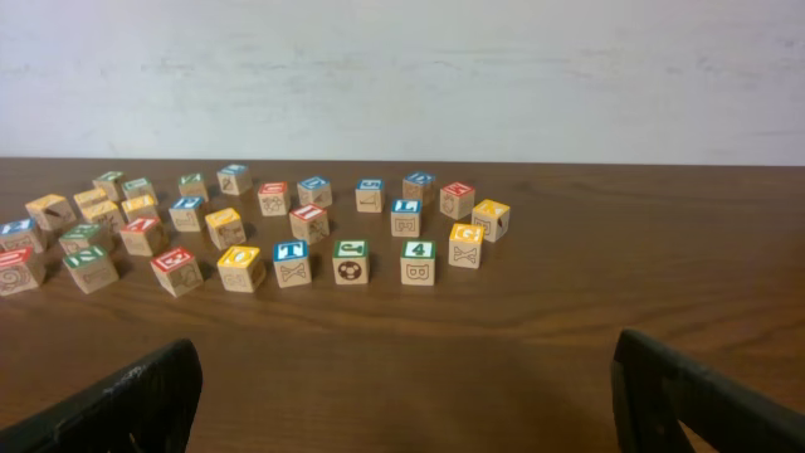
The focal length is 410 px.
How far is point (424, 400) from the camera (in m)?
0.273
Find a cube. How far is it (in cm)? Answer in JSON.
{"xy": [491, 213], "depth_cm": 42.1}
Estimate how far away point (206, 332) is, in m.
0.332
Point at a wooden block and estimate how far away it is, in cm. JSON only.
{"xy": [292, 259], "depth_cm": 36.5}
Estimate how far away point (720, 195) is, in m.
0.505
